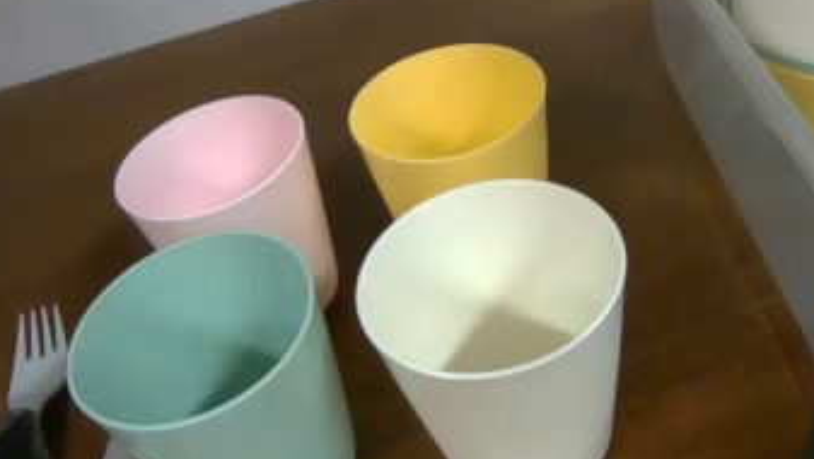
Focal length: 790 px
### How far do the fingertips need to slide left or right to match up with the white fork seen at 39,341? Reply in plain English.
The TCP must translate sideways to align with the white fork seen at 39,341, by 19 centimeters to the left.

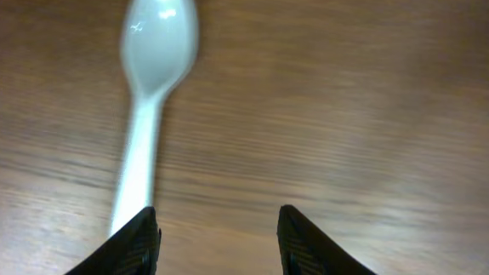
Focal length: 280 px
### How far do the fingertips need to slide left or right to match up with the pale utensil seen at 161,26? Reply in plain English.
The TCP must translate sideways to align with the pale utensil seen at 161,26, by 3 centimeters to the left.

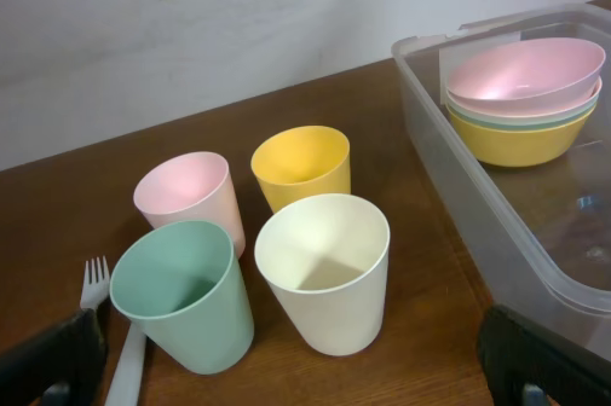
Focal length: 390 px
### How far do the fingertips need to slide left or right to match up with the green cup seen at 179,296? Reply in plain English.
The TCP must translate sideways to align with the green cup seen at 179,296, by 9 centimeters to the left.

